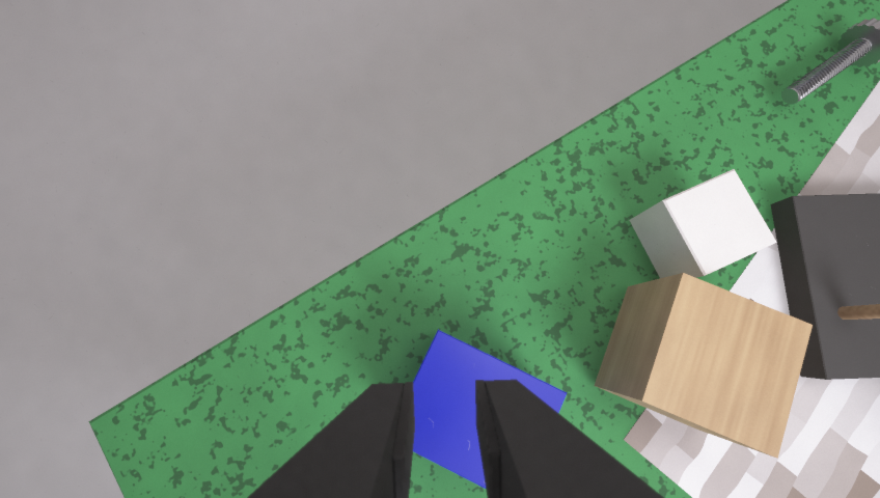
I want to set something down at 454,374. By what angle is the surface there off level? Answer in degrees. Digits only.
0
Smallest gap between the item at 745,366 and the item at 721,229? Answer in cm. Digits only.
1
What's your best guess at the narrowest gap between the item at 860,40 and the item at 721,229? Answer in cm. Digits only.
9
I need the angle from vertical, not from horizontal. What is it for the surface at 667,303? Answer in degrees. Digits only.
1
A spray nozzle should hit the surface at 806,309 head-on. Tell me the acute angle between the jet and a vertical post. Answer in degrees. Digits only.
90
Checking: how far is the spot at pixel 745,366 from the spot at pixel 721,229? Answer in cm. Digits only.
7
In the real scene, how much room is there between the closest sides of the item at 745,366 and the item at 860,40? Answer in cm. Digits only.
15
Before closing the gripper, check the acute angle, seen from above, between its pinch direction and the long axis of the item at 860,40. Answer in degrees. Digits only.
32
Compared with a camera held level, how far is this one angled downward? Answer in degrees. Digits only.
79
